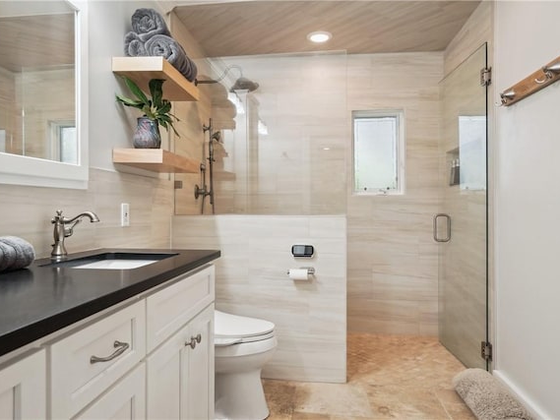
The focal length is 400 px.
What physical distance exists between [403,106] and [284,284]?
1925mm

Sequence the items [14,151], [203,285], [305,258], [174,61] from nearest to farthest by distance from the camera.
[14,151] < [203,285] < [174,61] < [305,258]

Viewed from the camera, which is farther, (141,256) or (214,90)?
(214,90)

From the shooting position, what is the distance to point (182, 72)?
208cm

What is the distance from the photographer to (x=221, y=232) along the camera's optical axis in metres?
2.58

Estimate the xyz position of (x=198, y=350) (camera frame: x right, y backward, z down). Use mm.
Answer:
(-290, -1431, 500)

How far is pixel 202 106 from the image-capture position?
2844mm

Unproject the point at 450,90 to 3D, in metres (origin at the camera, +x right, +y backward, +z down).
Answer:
(1.30, -3.11, -0.91)

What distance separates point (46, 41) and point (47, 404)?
4.24 ft

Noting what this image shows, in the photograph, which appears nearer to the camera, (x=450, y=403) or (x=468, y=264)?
(x=450, y=403)

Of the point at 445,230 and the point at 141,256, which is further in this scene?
the point at 445,230

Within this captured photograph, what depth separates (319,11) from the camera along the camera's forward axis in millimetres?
2701

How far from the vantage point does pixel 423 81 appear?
11.2ft

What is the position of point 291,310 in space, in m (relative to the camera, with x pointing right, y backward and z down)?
(0.07, -2.51, 0.62)

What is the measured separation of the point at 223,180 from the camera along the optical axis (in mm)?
2841

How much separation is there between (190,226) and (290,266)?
0.70 m

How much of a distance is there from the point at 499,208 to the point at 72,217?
2195mm

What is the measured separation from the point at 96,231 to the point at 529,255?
2024 millimetres

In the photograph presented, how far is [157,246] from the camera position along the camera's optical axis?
239cm

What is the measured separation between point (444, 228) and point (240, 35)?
2.21m

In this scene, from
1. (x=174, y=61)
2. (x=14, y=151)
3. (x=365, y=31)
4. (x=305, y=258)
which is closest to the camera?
(x=14, y=151)

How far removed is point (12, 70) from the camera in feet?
4.11

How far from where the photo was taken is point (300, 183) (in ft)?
8.99
